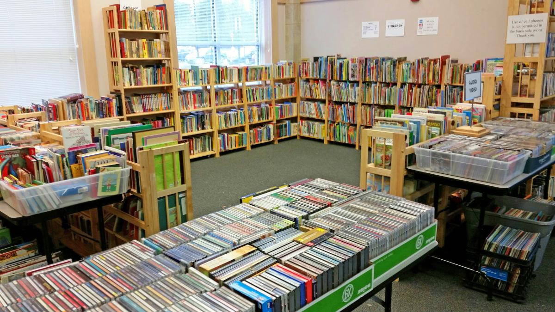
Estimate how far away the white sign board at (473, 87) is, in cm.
354.9
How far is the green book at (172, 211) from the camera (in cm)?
284.8
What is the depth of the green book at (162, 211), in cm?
278.3
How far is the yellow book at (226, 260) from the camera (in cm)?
170.6
